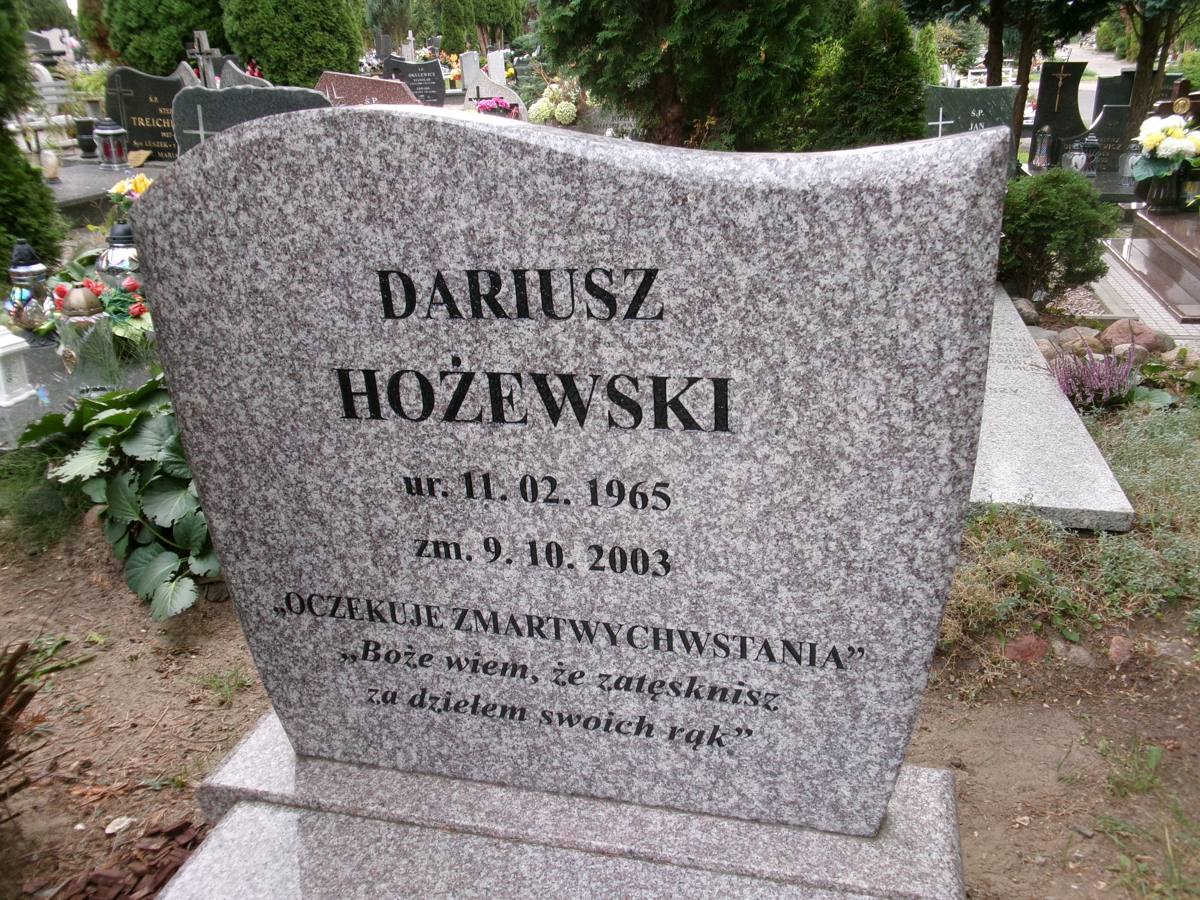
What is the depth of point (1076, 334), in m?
3.280
